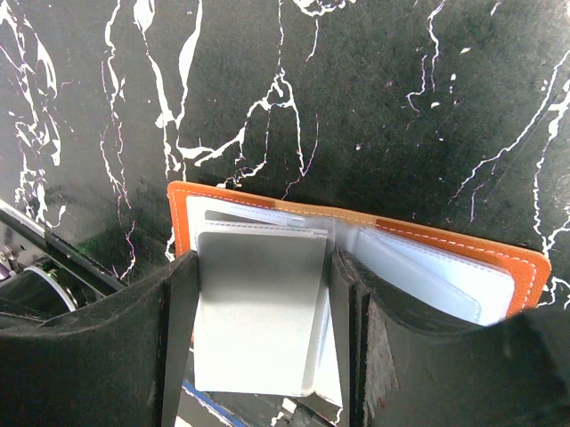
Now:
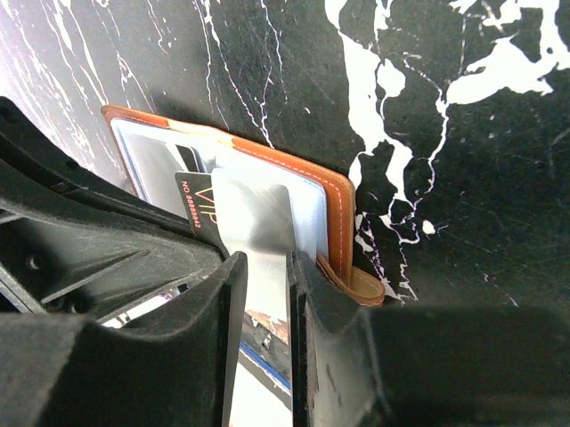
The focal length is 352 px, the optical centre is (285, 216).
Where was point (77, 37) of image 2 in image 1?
[182, 23]
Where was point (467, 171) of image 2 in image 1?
moved
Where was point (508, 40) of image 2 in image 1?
out of view
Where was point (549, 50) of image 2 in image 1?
out of view
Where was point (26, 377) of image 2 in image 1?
on the gripper
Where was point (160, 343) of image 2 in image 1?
on the gripper
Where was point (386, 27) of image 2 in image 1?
out of view
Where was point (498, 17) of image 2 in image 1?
out of view
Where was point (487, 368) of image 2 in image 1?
on the gripper
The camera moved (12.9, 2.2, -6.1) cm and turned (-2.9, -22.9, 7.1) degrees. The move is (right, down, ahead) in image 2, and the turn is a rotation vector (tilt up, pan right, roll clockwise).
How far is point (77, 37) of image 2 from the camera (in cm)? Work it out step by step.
In image 1: (182, 23)
Lens distortion: small
Without the rotation = (182, 23) rotated by (2.9, 22.9, -7.1) degrees = (301, 14)
Shift in x = 301 - 77 = 224 px
Pixels from centre = 301 - 285 = 16 px
Depth = (focal length * move right - pixels from centre * move ahead) / shift = (352 * 12.9 - 16 * (-6.1)) / 224 = (4540.8 - (-97.6)) / 224 = 4638.4 / 224 = 20.7 cm
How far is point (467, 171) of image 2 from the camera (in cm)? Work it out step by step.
In image 1: it moved, so can't triangulate
Estimated depth ~ 8.4 cm
